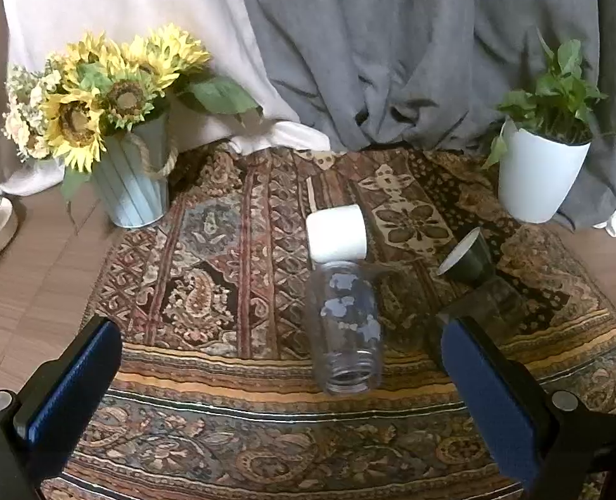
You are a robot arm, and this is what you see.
**Question:** Estimate how far from the lens point [551, 59] is.
**Answer:** Its depth is about 424 millimeters.

**Question:** Estimate how far from the lens point [16, 242] is.
**Answer:** Its depth is about 507 millimeters.

**Question:** Estimate how far from the lens point [80, 61] is.
**Answer:** Its depth is about 356 millimeters.

**Question:** Estimate how far from the lens the ribbed pale blue bucket near [131, 184] is.
**Answer:** Its depth is about 479 millimeters.

**Question:** Estimate how far from the lens point [9, 221] is.
**Answer:** Its depth is about 503 millimeters.

**Question:** Estimate how far from the lens point [248, 161] is.
**Answer:** Its depth is about 664 millimeters.

**Question:** Point [478, 47]: more than 300 millimeters from the lens or not?
**Answer:** Yes.

